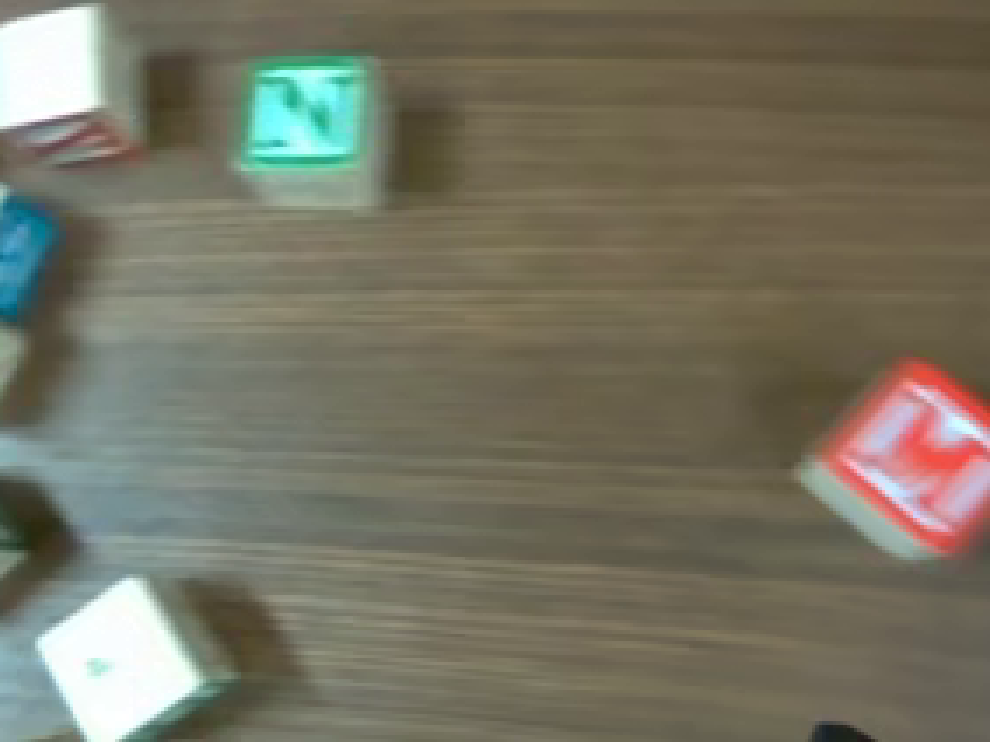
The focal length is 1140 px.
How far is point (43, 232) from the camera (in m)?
0.315
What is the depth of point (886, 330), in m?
0.268
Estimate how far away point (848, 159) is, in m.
0.279
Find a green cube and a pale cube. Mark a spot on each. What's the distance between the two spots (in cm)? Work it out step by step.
Green cube: at (320, 120), depth ≈ 27.9 cm
Pale cube: at (138, 666), depth ≈ 25.9 cm
Difference in the image plane ≈ 13.5 cm
Depth difference = 27.9 - 25.9 = 2.0 cm
Straight-line distance = √(difference in the image plane² + depth difference²) = √(13.5² + 2.0²) = 13.6 cm
